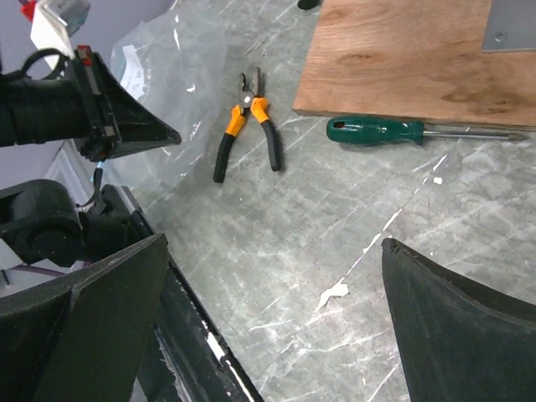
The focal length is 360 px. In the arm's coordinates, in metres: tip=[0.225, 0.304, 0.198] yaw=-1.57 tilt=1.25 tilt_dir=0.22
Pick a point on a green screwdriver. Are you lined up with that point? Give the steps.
Green screwdriver: at (357, 130)
Where the gripper would land, going straight down: (403, 281)
Gap right in the picture ≈ -0.021 m
Gap up in the picture ≈ 0.132 m
Picture right, in the arm's axes = (cos(yaw), sin(yaw)) = (cos(-1.57), sin(-1.57)) = (0.001, -1.000)
Picture up, in the arm's axes = (-sin(yaw), cos(yaw)) = (1.000, 0.001)
Move = gap right · picture right + gap up · picture up = -0.021 · (0.001, -1.000) + 0.132 · (1.000, 0.001) = (0.132, 0.021) m
New position = tip + move = (0.225, 0.304) + (0.132, 0.021) = (0.357, 0.325) m
Distance to move = √(0.132² + 0.021²) = 0.134 m
Lined up (within 0.02 m)? 0.134 ≥ 0.02, so no
